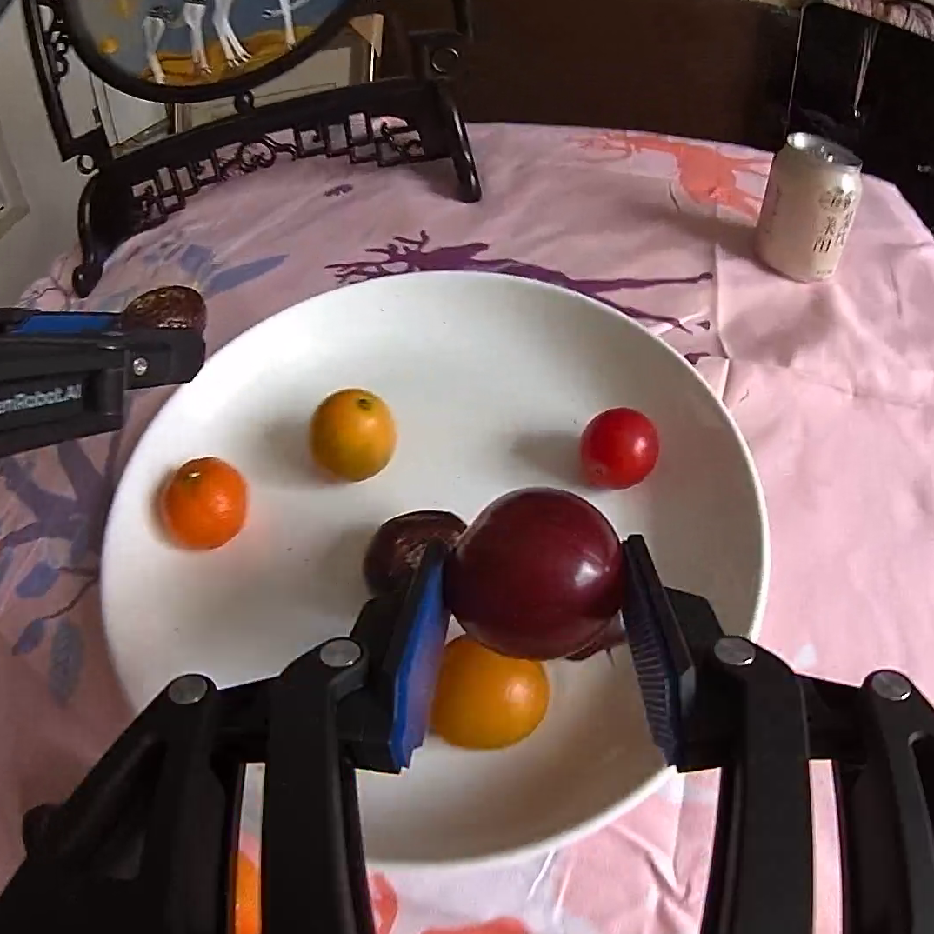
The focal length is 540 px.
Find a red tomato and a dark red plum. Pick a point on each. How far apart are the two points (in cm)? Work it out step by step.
Red tomato: pixel (617, 448), depth ≈ 19.7 cm
Dark red plum: pixel (535, 570), depth ≈ 10.4 cm
Offset in the image plane ≈ 3.5 cm
Depth offset = 19.7 - 10.4 = 9.3 cm
Distance = √(offset in the image plane² + depth offset²) = √(3.5² + 9.3²) = 9.9 cm
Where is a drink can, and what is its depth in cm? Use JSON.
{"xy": [808, 210], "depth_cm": 29.0}
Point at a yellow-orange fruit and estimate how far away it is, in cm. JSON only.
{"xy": [354, 434], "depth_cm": 19.3}
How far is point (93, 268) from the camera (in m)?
0.355
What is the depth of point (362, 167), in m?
0.452
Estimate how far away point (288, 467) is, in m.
0.217
